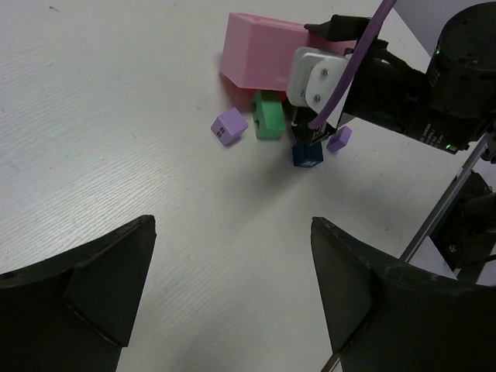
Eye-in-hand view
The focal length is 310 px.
* **the purple block at pixel (228, 127) depth value:** 14.2 in.
* **left/right shift for the purple block at pixel (228, 127):** Left: 0.5 in.
